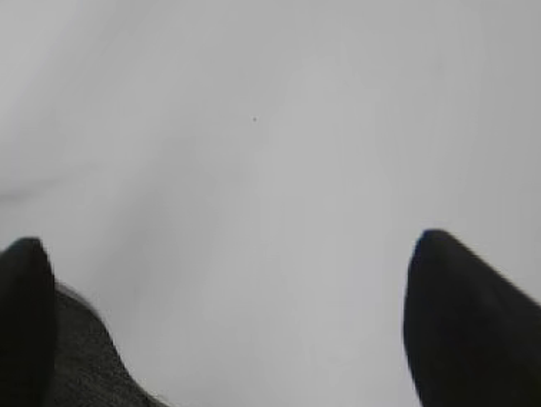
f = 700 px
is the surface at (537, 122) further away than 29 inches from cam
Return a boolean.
False
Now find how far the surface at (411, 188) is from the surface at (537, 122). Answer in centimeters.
8.1 centimeters
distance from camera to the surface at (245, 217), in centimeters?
35.7 centimeters
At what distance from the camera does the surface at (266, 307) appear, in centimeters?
33.7 centimeters
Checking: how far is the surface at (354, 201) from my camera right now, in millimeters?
362 millimeters
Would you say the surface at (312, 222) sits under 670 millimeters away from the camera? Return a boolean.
True
